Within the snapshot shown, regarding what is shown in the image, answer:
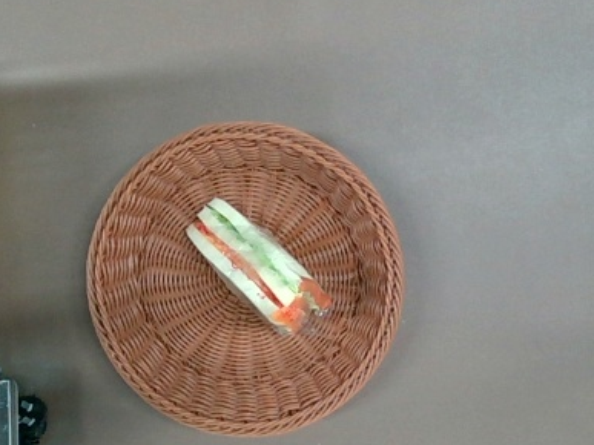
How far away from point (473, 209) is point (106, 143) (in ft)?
1.214

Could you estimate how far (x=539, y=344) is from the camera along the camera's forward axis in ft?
1.985

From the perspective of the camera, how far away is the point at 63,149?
596mm

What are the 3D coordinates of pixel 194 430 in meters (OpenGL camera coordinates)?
(-0.108, -0.219, -0.606)

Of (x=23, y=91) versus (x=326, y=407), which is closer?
(x=326, y=407)

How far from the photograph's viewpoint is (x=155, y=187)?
0.563 m

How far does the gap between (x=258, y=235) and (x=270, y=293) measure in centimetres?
6.2

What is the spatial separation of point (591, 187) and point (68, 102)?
0.525m

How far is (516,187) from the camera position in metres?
0.600

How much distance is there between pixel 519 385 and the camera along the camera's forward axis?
0.606 meters

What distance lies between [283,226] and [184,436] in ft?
0.804

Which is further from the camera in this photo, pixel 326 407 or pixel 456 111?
pixel 456 111

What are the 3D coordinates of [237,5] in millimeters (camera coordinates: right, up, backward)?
(-58, 207, -593)

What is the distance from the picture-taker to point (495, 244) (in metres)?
0.602

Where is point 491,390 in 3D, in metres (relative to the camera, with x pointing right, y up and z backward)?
(0.203, -0.175, -0.606)

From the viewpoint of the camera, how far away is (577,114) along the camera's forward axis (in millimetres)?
598

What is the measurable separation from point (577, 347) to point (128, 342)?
45.5cm

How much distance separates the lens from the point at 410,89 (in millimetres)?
596

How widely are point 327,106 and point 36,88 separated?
0.286 meters

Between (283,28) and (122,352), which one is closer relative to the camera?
(122,352)

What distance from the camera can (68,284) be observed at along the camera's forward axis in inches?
23.63
